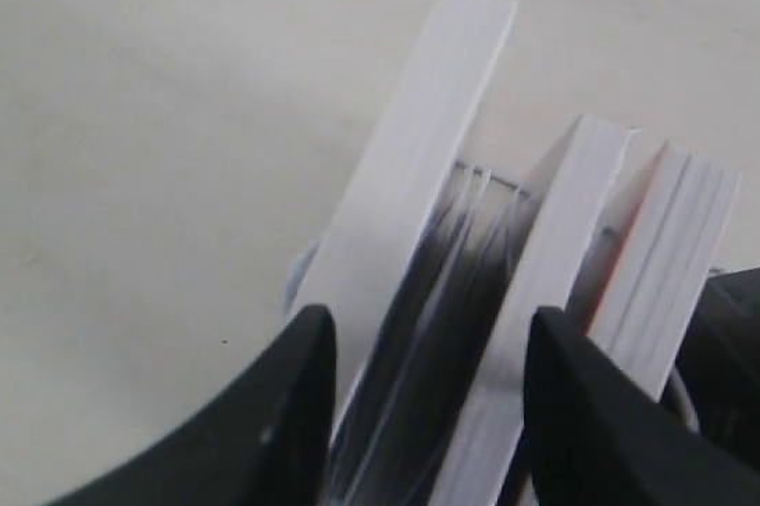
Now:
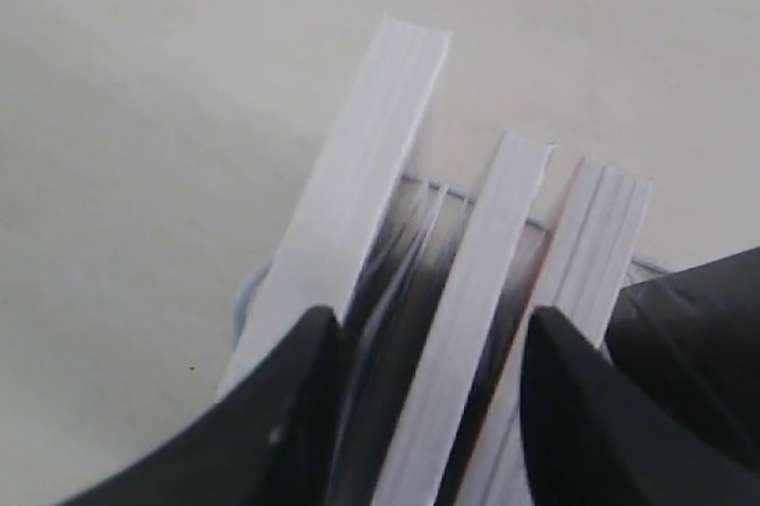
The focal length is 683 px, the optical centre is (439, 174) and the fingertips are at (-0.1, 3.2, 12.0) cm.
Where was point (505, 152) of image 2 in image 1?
[582, 135]
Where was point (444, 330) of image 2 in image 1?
[511, 321]
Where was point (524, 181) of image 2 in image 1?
[602, 167]
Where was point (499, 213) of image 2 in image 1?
[574, 200]
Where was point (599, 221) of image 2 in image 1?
[682, 214]
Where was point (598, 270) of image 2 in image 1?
[679, 266]
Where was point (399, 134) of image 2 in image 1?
[459, 110]
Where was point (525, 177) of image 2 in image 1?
[604, 163]
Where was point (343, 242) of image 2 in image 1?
[396, 227]
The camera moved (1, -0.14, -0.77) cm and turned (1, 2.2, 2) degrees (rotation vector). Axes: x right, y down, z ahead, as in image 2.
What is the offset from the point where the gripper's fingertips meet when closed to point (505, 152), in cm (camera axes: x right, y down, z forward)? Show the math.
Same point in image 1: (582, 135)
Lens distortion: small
Without the rotation = (582, 135) rotated by (-1, -2.2, -2) degrees = (553, 143)
Parallax in x = 553 - 505 = 48 px
Pixels from centre = 553 - 439 = 114 px
Depth = (focal length · move right - pixels from centre · move ahead) / parallax = (683 · 1 - 114 · (-0.77)) / 48 = (683 - (-87.78)) / 48 = 770.78 / 48 = 16.1 cm
Right of the camera = (x - centre x) · depth / focal length = (505 - 439) · 16.1 / 683 = 1.6 cm
Down from the camera = (y - centre y) · depth / focal length = (152 - 174) · 16.1 / 683 = -0.5 cm
Offset = (right, down, depth) - fingertips = (1.6, -0.5, 16.1) - (-0.1, 3.2, 12.0) = (1.7, -3.7, 4.1) cm
Between the fingers? no
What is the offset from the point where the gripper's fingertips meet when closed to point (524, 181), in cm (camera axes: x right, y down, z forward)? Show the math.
Same point in image 1: (602, 167)
Lens distortion: small
Without the rotation = (602, 167) rotated by (-1, -2.2, -2) degrees = (574, 174)
Parallax in x = 574 - 524 = 50 px
Pixels from centre = 574 - 439 = 135 px
Depth = (focal length · move right - pixels from centre · move ahead) / parallax = (683 · 1 - 135 · (-0.77)) / 50 = (683 - (-103.95)) / 50 = 786.95 / 50 = 15.7 cm
Right of the camera = (x - centre x) · depth / focal length = (524 - 439) · 15.7 / 683 = 2.0 cm
Down from the camera = (y - centre y) · depth / focal length = (181 - 174) · 15.7 / 683 = 0.2 cm
Offset = (right, down, depth) - fingertips = (2.0, 0.2, 15.7) - (-0.1, 3.2, 12.0) = (2.1, -3.0, 3.7) cm
Between the fingers? no
